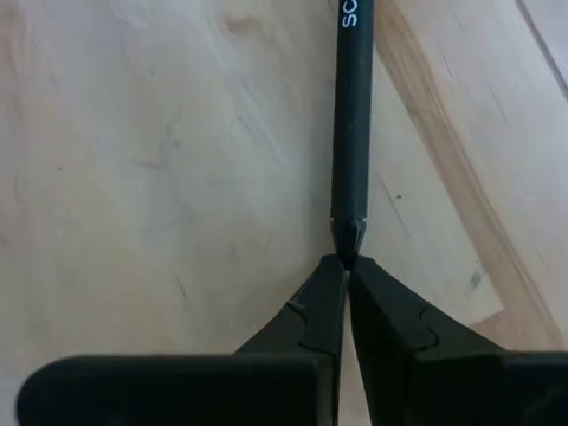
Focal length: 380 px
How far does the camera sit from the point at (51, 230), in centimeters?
10.5 cm.
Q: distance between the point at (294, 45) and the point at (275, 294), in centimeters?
6.6 cm.
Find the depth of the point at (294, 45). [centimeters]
10.3 cm.
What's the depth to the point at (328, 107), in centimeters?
10.2 cm.
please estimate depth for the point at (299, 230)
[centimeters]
10.2 cm.
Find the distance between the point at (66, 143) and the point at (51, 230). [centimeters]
2.3 cm.
